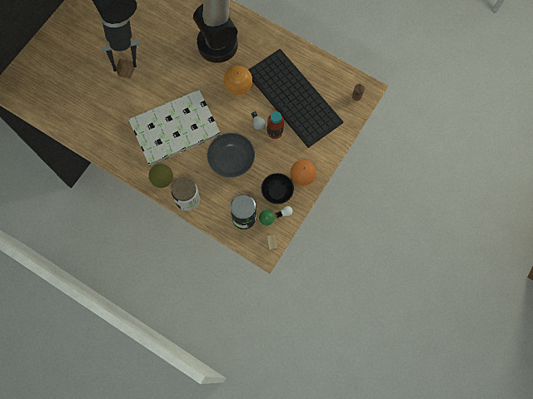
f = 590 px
1. From the camera, how far is the point at 127,12?
approx. 1.46 m
2. does the camera sit more than 0.8 m from the bottle at pixel 275,125
yes
3. Report the depth value at the bowl at pixel 277,189.
approx. 1.67 m
4. What depth would a depth sensor at the camera report for the point at 32,363?
approx. 2.36 m
5. Between the can at pixel 243,211 and the point at 97,151, what's the distance?
approx. 0.49 m
6. In this photo, does the can at pixel 243,211 lie less than 2.4 m from the point the shot was taken from?
yes
